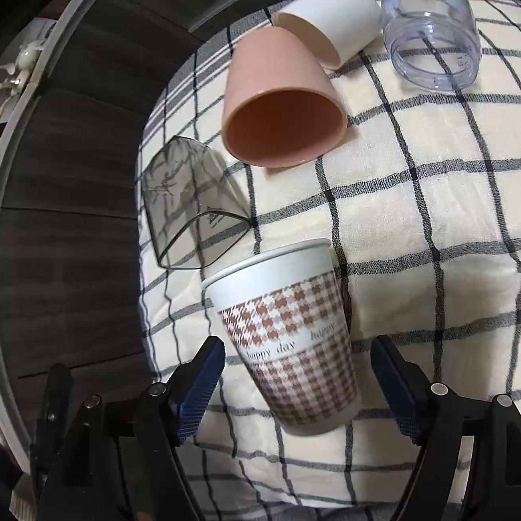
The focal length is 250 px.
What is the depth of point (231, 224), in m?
0.191
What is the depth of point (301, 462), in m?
0.166
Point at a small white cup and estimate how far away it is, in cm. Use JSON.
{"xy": [277, 303], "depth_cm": 10.2}
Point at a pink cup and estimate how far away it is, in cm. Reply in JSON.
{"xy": [283, 113], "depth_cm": 14.1}
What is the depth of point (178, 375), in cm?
8.2
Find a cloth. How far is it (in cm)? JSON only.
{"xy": [466, 214], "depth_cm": 11.7}
